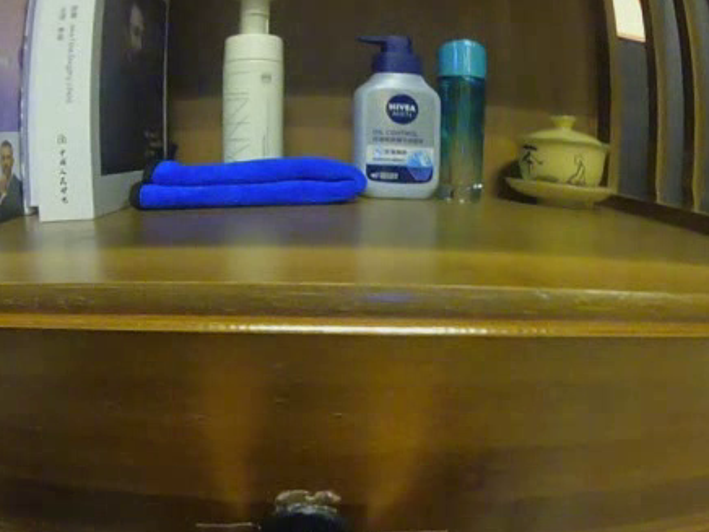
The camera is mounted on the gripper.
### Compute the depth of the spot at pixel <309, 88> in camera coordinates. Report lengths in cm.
Its depth is about 44.8cm.

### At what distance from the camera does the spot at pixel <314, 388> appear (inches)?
4.8in or so.

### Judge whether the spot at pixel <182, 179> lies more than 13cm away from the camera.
yes

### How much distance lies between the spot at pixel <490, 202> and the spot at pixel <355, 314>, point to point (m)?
About 0.301m apart.

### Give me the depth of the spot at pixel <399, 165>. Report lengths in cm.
I'd estimate 36.2cm.

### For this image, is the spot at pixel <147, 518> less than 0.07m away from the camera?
no

